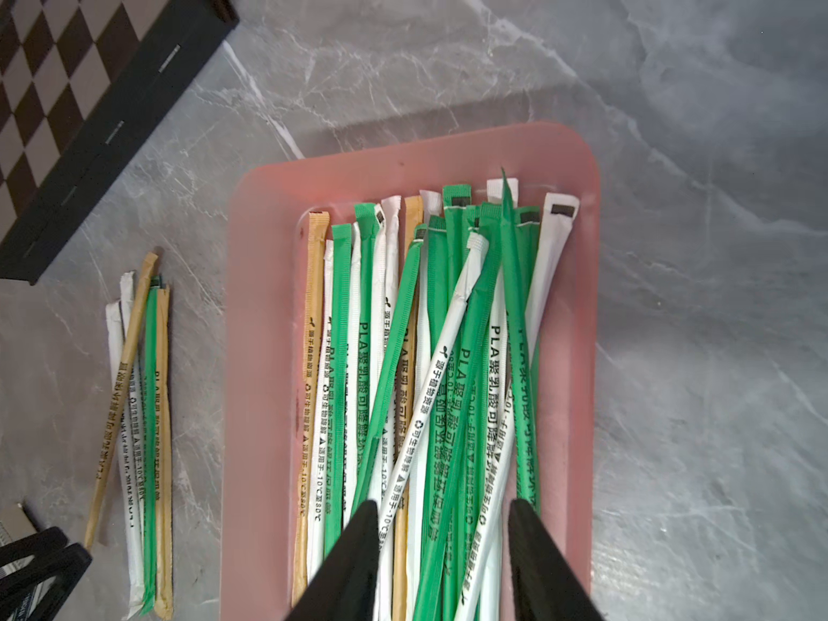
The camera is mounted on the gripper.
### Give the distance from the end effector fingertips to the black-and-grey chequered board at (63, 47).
approx 40.6 centimeters

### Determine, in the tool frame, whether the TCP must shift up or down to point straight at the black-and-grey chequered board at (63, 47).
up

